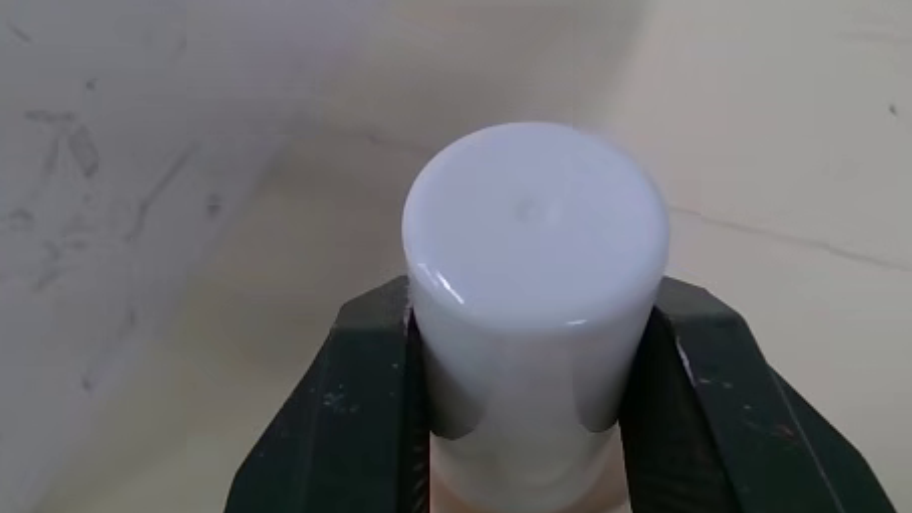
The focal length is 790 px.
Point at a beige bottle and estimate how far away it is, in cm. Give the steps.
Position in the image: (533, 242)
Edges: (416, 320), (645, 320)
Apparent size = 645 - 416 = 229 px
Physical size ~ 2.2 cm
Distance = focal length * physical size / apparent size = 790 * 2.2 / 229 = 7.6 cm
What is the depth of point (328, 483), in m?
0.062
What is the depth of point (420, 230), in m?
0.076
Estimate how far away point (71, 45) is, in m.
0.141
